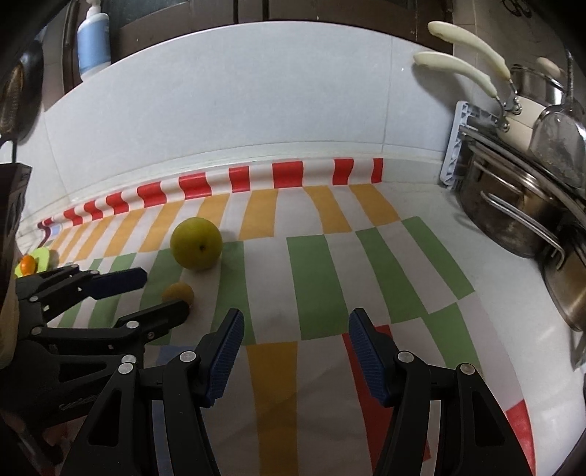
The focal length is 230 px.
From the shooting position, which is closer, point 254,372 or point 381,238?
point 254,372

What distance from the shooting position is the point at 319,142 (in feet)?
0.98

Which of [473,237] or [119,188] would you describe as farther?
[119,188]

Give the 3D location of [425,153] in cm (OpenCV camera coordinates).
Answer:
(22.8, -17.4, 32.3)

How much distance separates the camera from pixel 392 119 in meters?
0.28

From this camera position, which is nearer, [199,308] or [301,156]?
[199,308]

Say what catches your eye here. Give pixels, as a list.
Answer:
- lime-green plate [42, 255]

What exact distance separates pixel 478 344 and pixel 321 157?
29.5 centimetres

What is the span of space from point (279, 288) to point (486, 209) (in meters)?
0.30

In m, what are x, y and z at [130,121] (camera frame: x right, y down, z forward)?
(-0.241, -0.191, 0.220)

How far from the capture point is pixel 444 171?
1.031 feet

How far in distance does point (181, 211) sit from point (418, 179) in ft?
1.26

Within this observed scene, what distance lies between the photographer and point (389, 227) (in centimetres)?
23.8

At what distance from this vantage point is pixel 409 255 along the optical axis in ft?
0.67

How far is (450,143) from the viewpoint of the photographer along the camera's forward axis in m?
0.28

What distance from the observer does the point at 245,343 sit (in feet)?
0.50

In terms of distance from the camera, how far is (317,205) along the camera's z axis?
0.28 m

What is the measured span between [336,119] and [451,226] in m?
0.22
